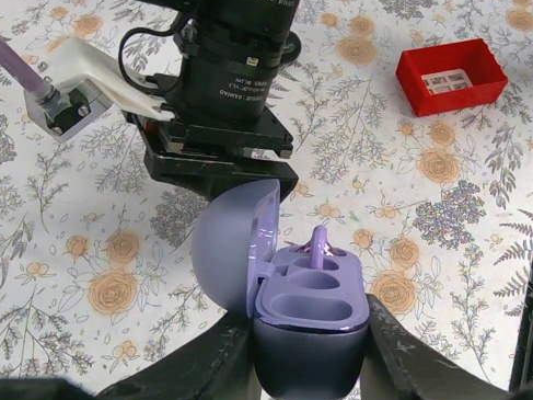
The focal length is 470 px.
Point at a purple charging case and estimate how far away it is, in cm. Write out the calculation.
Location: (293, 284)
Endpoints: (228, 191), (350, 388)
Apparent size = √((350 - 228)² + (388 - 191)²) = 232 px
Actual size ≈ 5.9 cm
Depth = focal length × actual size / apparent size = 470 × 5.9 / 232 = 12.0 cm
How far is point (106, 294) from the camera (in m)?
0.390
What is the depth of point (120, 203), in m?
0.427
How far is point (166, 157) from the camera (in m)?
0.269
